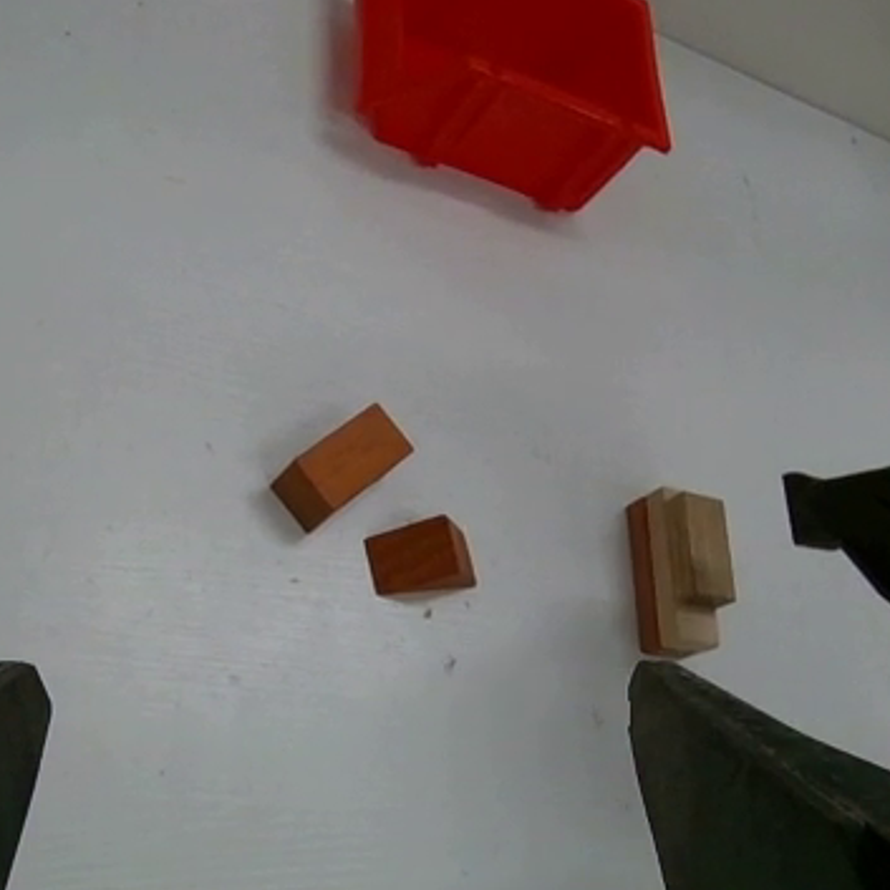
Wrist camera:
Query: What is the camera-frame offset (left/right, up/down, forward/back) of the block @ (366, 447) relative to the red bin @ (450, 81)?
A) right by 44 millimetres, down by 204 millimetres, back by 66 millimetres
B) left by 44 millimetres, down by 204 millimetres, back by 66 millimetres
C) right by 44 millimetres, up by 204 millimetres, back by 66 millimetres
D) left by 44 millimetres, up by 204 millimetres, back by 66 millimetres
Result: B
Query: Does the width of the block @ (366, 447) fall short of 50 millimetres?
A) No
B) Yes
Result: B
